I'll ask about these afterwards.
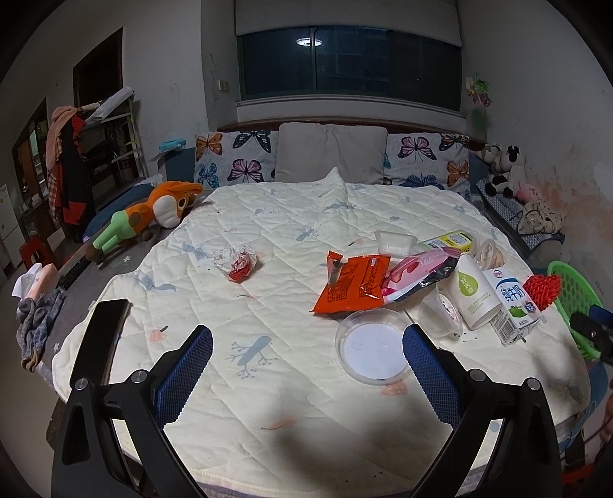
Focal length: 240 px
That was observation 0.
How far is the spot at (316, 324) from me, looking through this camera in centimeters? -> 27.4 centimeters
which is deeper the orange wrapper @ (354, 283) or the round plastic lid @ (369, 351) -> the orange wrapper
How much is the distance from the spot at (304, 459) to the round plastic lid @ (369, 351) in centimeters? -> 13.5 centimeters
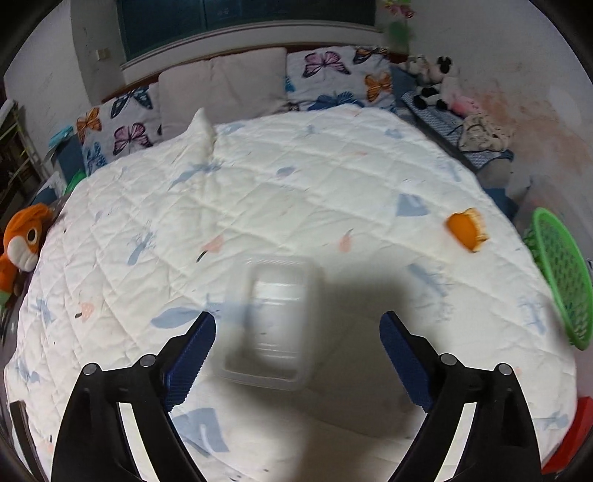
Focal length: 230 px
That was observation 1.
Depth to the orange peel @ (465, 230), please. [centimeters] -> 18.2 centimeters
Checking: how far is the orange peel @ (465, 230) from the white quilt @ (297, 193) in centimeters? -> 18.4 centimeters
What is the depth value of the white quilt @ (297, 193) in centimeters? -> 24.4 centimeters
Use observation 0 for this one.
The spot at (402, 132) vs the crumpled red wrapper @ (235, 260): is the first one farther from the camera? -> yep
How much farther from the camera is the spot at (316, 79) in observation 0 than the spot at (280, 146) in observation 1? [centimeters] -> 133.1 centimeters
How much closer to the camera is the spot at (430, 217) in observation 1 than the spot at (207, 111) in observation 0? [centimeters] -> 107.1 centimeters
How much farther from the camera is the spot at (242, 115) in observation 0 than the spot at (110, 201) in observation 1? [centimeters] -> 150.8 centimeters
